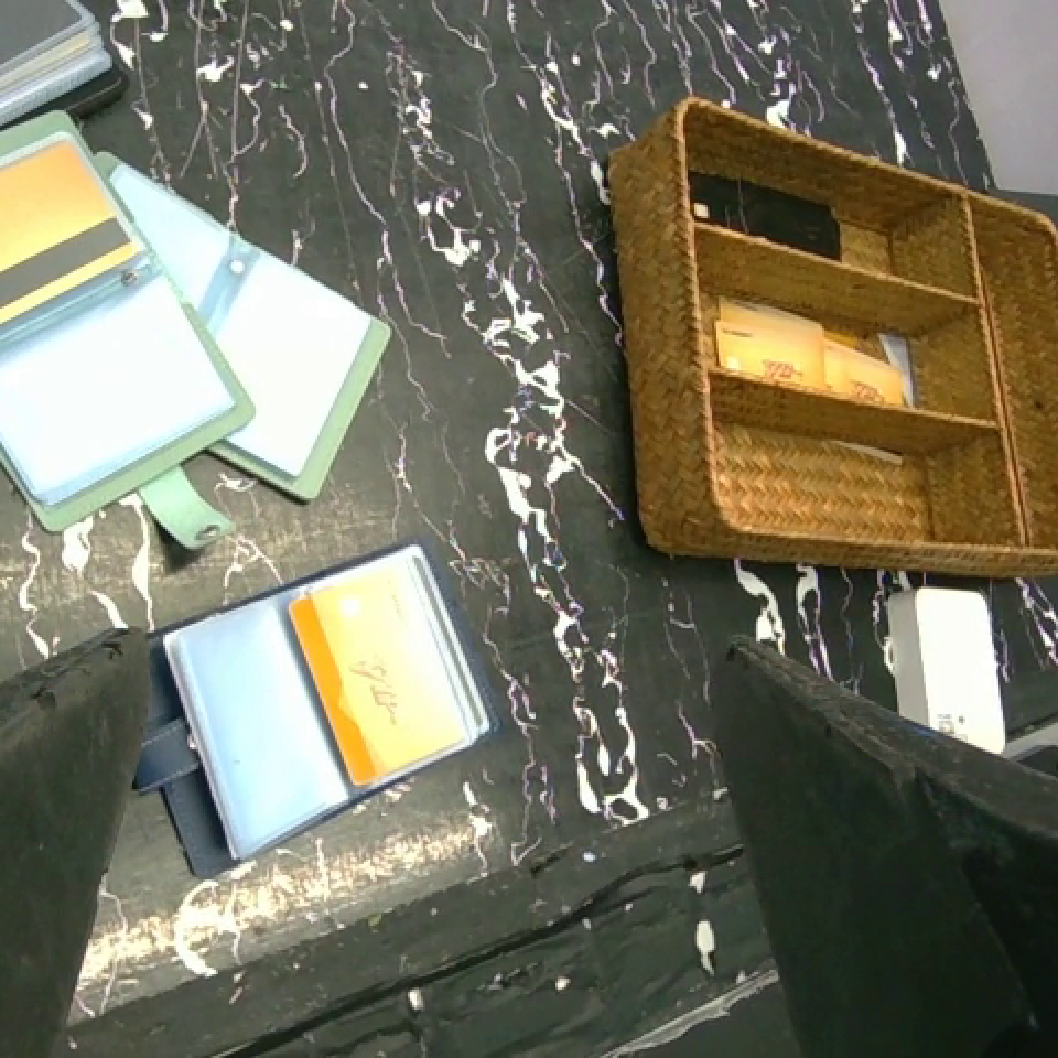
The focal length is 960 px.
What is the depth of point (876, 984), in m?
0.10
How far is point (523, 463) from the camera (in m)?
0.51
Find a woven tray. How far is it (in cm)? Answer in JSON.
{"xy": [948, 276], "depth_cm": 63.8}
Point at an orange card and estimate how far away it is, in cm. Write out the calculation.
Location: (358, 618)
Edges: (347, 581), (412, 766)
Span in pixels = √((412 − 347)² + (766 − 581)²) = 196 px
True span ≈ 8.7 cm
Depth = focal length × true span / span in pixels = 960 × 8.7 / 196 = 42.6 cm
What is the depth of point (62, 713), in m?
0.12
